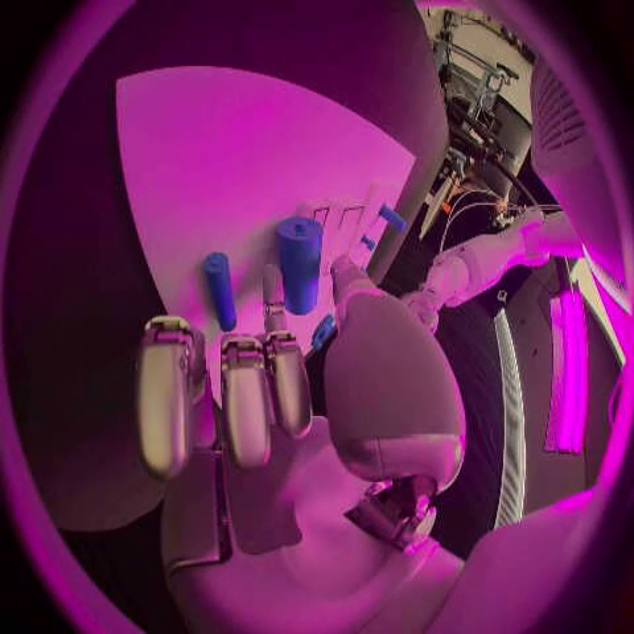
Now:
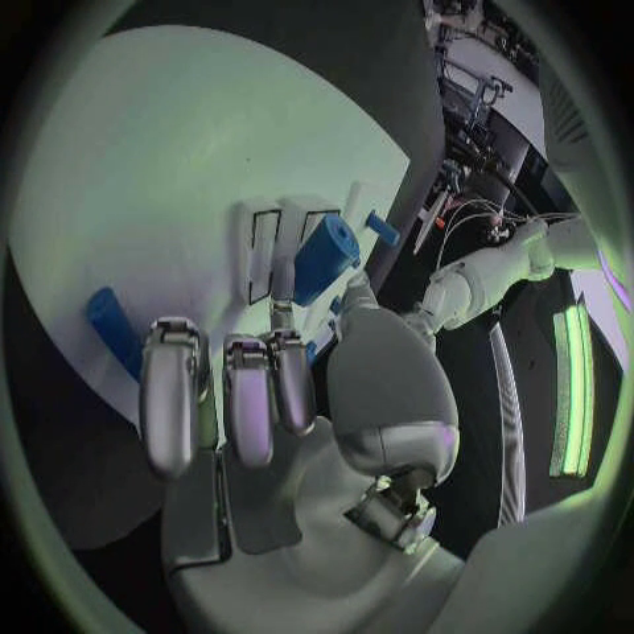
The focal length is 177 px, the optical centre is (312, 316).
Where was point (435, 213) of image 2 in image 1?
[440, 199]
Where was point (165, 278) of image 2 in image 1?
[251, 250]
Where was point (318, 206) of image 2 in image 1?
[350, 205]
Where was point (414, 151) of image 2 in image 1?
[417, 148]
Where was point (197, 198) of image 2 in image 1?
[279, 197]
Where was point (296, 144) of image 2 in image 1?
[337, 161]
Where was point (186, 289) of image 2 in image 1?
[261, 260]
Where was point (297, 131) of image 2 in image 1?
[338, 152]
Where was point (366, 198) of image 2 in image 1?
[379, 193]
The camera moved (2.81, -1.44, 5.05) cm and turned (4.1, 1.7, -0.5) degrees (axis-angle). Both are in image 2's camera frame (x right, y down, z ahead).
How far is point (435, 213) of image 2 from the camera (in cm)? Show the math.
Match in image 1: (440, 199)
Lens distortion: too large to triangulate
Depth ≈ 116.7 cm
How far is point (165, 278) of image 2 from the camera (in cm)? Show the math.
Match in image 1: (251, 250)
Lens distortion: too large to triangulate
Depth ≈ 7.3 cm
